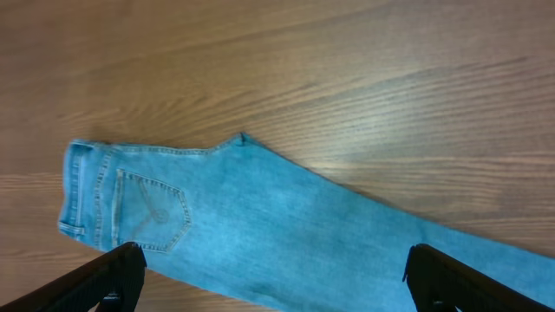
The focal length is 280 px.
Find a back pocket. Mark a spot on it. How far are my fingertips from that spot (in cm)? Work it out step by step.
Where the fingertips would meet: at (274, 258), depth ≈ 9.5 cm
Back pocket: at (151, 219), depth ≈ 48.7 cm
Ahead = object depth - fingertip depth = 48.7 - 9.5 = 39.2 cm
Right of the fingertips ≈ -21.5 cm
Down from the fingertips ≈ 7.8 cm
Distance = sqrt(ahead^2 + right^2 + down^2) = sqrt(39.2^2 + (-21.5)^2 + 7.8^2) = 45.4 cm
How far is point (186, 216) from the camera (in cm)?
47.6
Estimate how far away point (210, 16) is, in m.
0.475
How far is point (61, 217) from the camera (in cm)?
50.3
